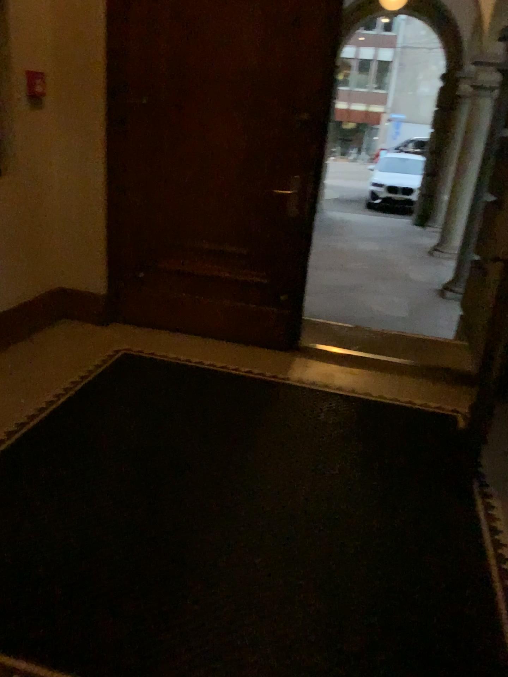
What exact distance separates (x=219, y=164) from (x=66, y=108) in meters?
1.01

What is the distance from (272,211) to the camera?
346 centimetres

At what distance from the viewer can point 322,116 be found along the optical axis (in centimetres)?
320

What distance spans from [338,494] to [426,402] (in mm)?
1093

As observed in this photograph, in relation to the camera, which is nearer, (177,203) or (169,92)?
(169,92)

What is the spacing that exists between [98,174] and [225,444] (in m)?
2.03

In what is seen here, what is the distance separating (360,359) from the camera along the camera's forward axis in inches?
143

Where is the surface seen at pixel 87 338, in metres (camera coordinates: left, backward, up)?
(1.07, -3.59, -0.05)

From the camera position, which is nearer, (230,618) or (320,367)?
(230,618)

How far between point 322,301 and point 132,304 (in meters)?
1.64

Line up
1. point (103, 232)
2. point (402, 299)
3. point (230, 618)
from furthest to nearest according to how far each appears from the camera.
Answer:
1. point (402, 299)
2. point (103, 232)
3. point (230, 618)

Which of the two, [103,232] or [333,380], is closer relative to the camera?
[333,380]

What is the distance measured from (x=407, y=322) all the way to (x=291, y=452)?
7.25 ft

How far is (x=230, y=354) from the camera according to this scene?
3586 mm

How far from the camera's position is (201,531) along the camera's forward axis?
2.05 metres

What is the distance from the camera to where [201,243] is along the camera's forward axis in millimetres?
3656

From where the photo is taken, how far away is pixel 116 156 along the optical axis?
11.7ft

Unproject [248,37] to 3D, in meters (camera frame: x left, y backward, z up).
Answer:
(0.02, -3.18, 1.67)

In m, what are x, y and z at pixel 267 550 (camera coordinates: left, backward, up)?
(-0.05, -1.99, -0.78)

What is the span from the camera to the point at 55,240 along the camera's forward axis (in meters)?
3.71

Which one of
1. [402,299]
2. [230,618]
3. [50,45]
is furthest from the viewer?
[402,299]

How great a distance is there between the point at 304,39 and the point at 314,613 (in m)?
2.84

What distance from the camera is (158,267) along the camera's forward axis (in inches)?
148
